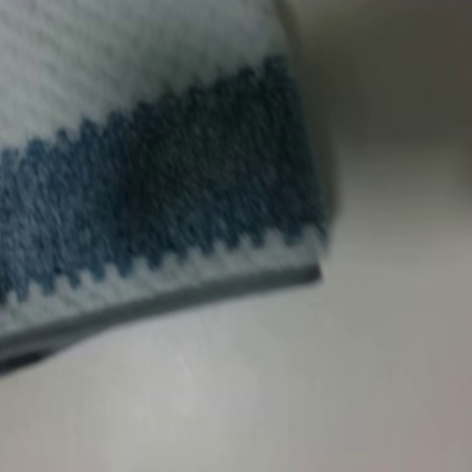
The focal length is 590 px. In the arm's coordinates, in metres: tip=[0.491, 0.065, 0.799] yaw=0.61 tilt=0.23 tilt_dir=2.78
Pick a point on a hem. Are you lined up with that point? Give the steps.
Hem: at (165, 299)
Going straight down, the gripper lands at: (244, 294)
Error right in the picture ≈ -0.025 m
Error up in the picture ≈ -0.002 m
Picture right, in the arm's axes = (cos(yaw), sin(yaw)) = (cos(0.61), sin(0.61)) = (0.820, 0.573)
Picture up, in the arm's axes = (-sin(yaw), cos(yaw)) = (-0.573, 0.820)
Move = error right × picture right + error up × picture up = -0.025 × (0.820, 0.573) + (-0.002) × (-0.573, 0.820) = (-0.019, -0.016) m
New position = tip + move = (0.491, 0.065) + (-0.019, -0.016) = (0.472, 0.049) m
Length of the move = √((-0.019)² + (-0.016)²) = 0.025 m
Lined up (within 0.02 m)? 0.025 ≥ 0.02, so no
